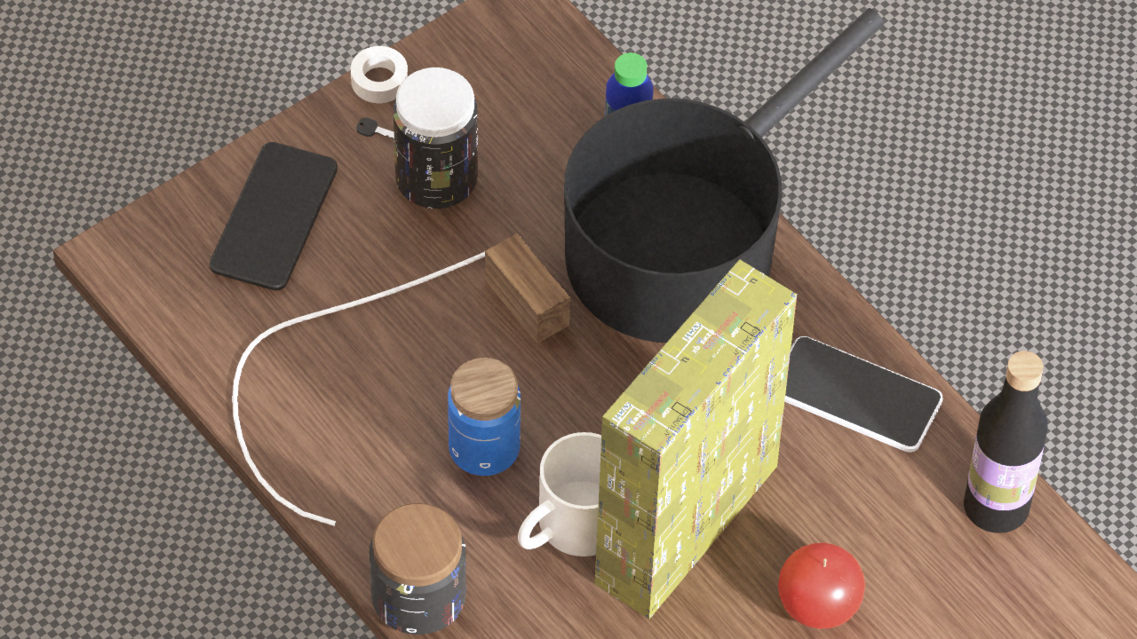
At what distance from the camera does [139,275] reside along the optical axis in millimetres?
3725

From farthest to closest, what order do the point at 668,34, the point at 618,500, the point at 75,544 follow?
the point at 668,34 > the point at 75,544 > the point at 618,500

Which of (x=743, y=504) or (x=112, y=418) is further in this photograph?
(x=112, y=418)

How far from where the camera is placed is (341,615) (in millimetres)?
4477

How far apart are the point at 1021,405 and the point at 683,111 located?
481 millimetres

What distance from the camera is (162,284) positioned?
12.205 ft

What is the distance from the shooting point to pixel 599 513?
3.44 metres

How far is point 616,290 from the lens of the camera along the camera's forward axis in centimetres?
364.4

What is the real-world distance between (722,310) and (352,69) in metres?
0.62

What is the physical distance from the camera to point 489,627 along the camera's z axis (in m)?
3.52

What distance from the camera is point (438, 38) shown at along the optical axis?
152.96 inches

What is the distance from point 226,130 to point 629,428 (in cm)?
163.9

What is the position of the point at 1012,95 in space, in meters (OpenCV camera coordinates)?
(0.545, -0.275, 4.897)

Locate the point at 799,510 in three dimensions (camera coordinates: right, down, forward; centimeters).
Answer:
(20.8, 17.3, 359.6)

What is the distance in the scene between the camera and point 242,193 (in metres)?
3.77

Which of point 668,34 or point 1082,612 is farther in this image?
point 668,34

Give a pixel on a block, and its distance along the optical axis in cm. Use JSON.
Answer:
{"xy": [527, 287], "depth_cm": 366.6}

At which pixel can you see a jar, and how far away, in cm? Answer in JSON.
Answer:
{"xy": [417, 569], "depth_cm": 344.2}

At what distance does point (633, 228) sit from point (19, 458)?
3.623 feet
